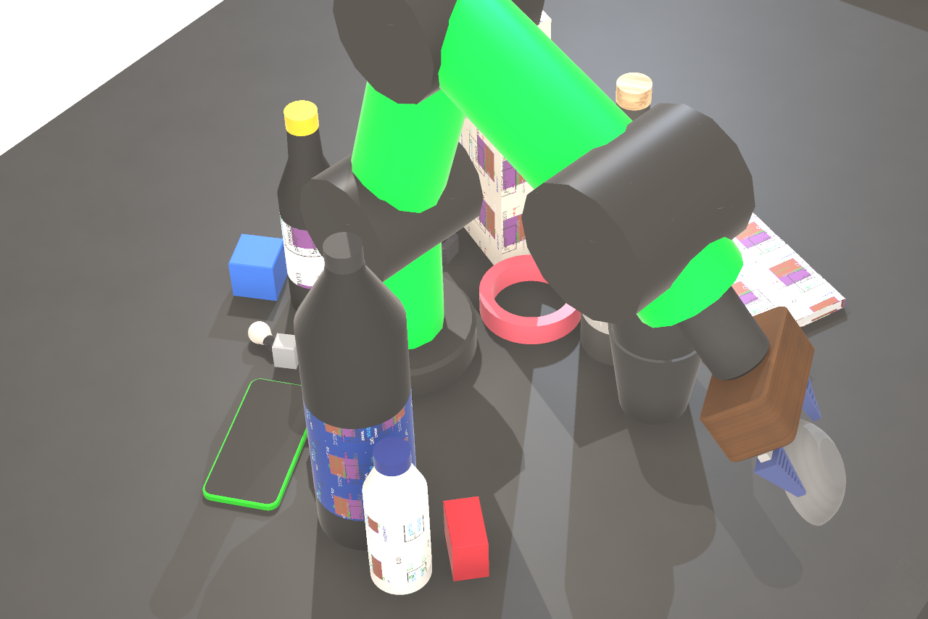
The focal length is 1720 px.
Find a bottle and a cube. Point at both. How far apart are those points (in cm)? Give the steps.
Bottle: at (351, 382), depth: about 132.3 cm
Cube: at (258, 267), depth: about 166.3 cm
Offset across the image: about 14.8 cm
Depth offset = 166.3 - 132.3 = 34.0 cm
Distance = sqrt(offset across the image^2 + depth offset^2) = sqrt(14.8^2 + 34.0^2) = 37.1 cm
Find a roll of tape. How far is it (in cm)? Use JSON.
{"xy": [517, 323], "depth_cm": 162.8}
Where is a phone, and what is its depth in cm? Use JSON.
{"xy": [259, 447], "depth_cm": 154.4}
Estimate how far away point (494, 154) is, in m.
1.62
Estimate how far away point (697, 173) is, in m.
1.15
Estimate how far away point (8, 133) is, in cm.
308.4
